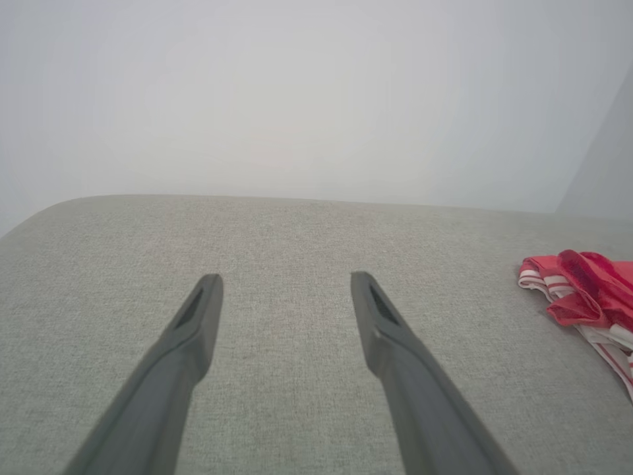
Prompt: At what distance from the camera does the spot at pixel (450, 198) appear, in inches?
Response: 29.5 in

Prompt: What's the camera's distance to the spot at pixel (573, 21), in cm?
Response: 58.6 cm

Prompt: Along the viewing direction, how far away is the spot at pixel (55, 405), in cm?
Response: 18.9 cm

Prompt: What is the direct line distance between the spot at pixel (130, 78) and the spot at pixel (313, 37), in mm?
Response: 334 mm

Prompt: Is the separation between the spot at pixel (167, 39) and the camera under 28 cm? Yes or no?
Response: no

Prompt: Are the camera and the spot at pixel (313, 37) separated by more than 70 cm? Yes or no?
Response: no

